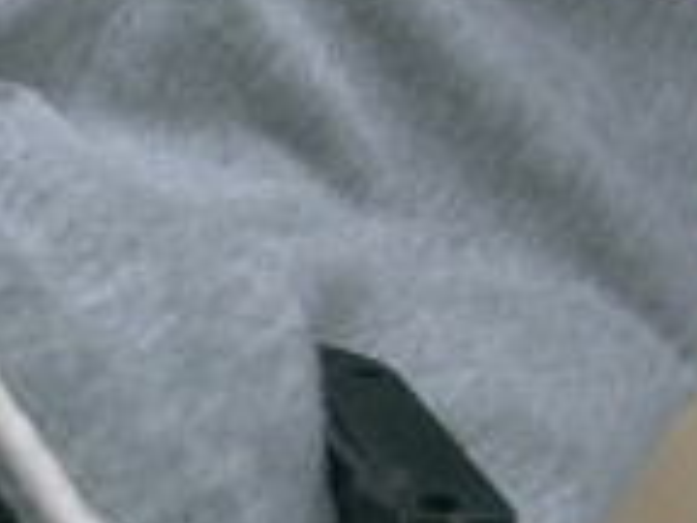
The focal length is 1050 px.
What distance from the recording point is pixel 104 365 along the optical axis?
85 millimetres

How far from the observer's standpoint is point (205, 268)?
3.89 inches

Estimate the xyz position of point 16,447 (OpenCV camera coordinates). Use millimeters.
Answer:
(-26, 14, 78)

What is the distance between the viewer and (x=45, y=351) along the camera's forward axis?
83 mm

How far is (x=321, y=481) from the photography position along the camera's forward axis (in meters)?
0.092

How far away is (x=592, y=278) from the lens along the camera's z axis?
0.557ft

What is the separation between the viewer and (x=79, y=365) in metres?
0.084

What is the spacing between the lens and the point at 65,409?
81mm

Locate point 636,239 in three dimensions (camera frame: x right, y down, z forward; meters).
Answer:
(0.041, -0.003, 0.172)

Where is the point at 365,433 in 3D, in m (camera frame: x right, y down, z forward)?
(0.001, 0.015, 0.092)

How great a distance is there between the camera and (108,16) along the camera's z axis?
167 millimetres

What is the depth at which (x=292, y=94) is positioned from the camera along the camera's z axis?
16.9 centimetres
